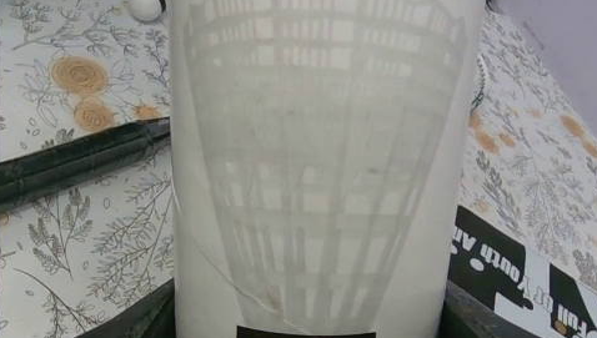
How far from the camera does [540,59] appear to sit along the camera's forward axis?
80.5 cm

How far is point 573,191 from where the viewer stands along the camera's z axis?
60.4cm

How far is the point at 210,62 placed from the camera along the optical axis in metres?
0.09

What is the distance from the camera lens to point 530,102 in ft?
2.30

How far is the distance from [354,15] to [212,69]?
0.02 m

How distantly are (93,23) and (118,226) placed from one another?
7.60 inches

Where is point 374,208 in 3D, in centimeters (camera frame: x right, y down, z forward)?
(1.3, 0.7, 9.1)

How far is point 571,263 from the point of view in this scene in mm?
513

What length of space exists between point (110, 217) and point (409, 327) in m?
0.27

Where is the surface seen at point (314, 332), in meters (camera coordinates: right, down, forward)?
(0.003, 0.029, 0.093)

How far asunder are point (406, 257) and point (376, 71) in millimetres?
33

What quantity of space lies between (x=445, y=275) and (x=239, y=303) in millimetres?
42

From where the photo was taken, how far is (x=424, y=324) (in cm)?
10.2

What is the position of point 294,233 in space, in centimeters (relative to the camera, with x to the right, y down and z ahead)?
(-0.1, 1.1, 9.0)

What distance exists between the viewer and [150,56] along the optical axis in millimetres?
446

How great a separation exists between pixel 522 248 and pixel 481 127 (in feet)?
0.59

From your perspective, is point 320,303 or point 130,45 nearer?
point 320,303

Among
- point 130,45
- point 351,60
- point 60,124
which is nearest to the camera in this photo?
point 351,60

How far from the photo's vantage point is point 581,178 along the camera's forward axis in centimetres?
63.2

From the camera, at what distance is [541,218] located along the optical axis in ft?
1.77

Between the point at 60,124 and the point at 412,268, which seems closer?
the point at 412,268

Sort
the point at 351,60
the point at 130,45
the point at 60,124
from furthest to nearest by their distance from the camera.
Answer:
the point at 130,45 → the point at 60,124 → the point at 351,60

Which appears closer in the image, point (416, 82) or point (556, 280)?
point (416, 82)
